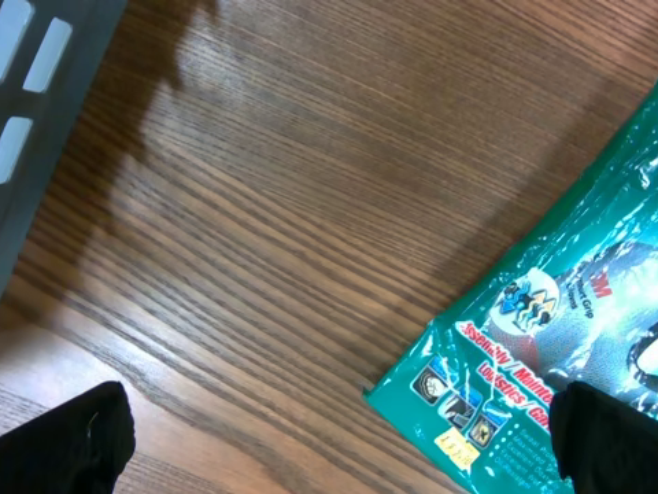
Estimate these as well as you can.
**For my depth test, please say which of pixel (370,323) and pixel (627,449) is the farther object.**
Pixel (370,323).

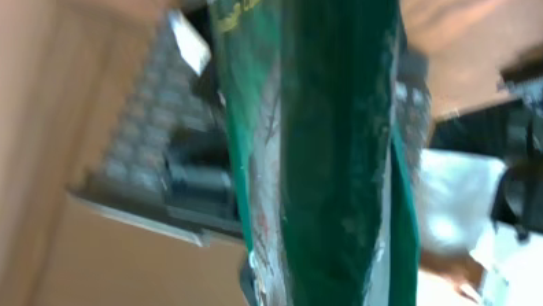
**For my depth test, please say which of pixel (80,301) and pixel (523,85) is the farther object.**
Pixel (80,301).

